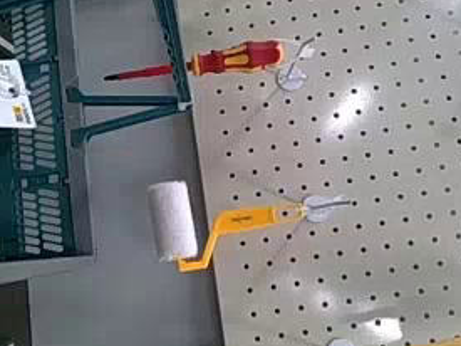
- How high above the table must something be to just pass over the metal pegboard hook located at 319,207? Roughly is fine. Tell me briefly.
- Its top is 3 centimeters up.
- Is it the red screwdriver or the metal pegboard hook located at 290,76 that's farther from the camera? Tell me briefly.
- My answer is the metal pegboard hook.
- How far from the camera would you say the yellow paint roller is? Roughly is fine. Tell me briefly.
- About 37 centimeters.
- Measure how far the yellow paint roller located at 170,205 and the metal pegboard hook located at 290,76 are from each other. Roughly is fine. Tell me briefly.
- Roughly 25 centimeters.
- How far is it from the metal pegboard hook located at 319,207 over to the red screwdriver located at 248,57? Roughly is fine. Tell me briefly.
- About 20 centimeters, straight-line.
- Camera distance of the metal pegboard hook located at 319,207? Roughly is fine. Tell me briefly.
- I'd say 45 centimeters.
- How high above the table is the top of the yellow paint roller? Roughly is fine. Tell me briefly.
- It reaches 13 centimeters.
